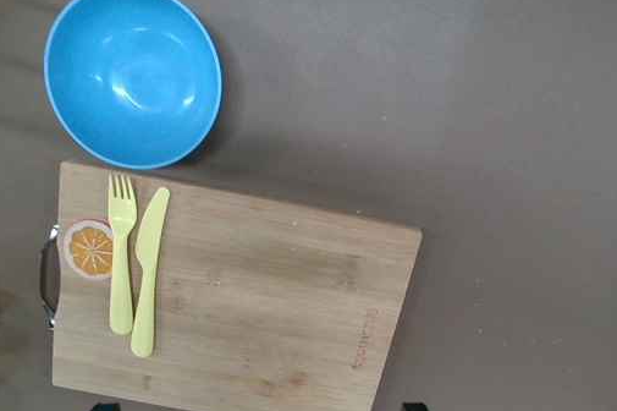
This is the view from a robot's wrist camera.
Is the orange @ (88, 237) more than 90 mm in width? Reply YES or NO. Answer: NO
